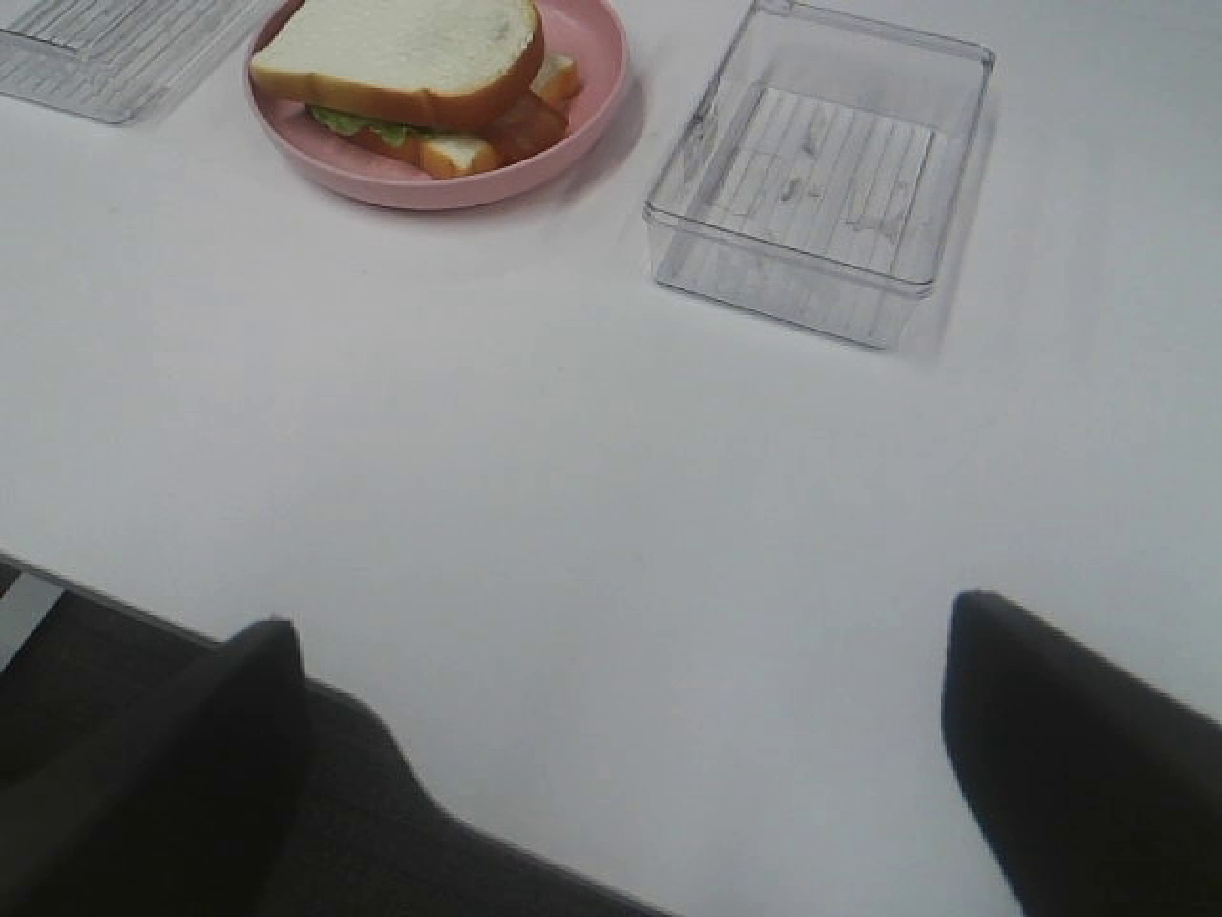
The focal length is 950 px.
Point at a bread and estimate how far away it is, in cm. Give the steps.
Location: (447, 65)
Edges: (251, 64), (541, 64)
Apparent size = 541 − 251 = 290 px
True size ≈ 14.6 cm
Depth = focal length × true size ÷ apparent size = 950 × 14.6 ÷ 290 = 47.8 cm
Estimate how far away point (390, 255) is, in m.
0.474
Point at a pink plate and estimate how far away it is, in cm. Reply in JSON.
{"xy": [583, 29], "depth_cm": 55.9}
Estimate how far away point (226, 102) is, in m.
0.535
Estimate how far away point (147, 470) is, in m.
0.399
